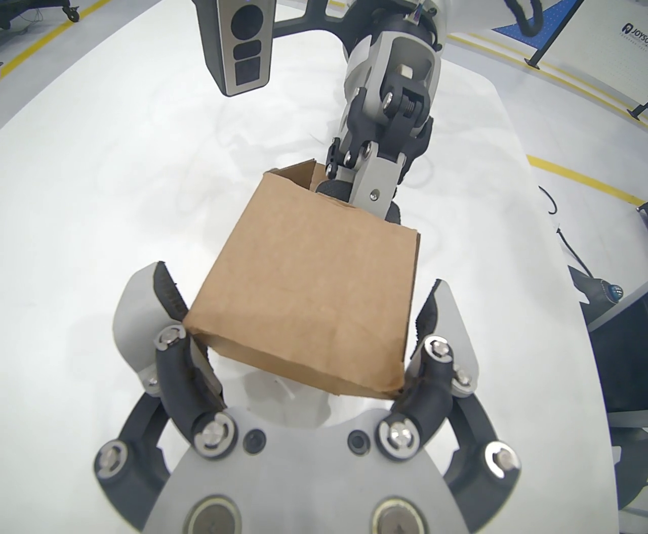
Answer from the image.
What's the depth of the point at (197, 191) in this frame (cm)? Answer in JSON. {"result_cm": 20.4}
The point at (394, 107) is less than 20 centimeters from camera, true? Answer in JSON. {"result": true}
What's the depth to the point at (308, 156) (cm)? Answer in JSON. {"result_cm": 24.6}
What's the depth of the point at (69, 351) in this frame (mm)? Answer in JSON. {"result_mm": 137}
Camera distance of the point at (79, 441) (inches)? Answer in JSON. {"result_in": 4.7}
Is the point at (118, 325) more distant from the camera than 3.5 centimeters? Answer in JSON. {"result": true}
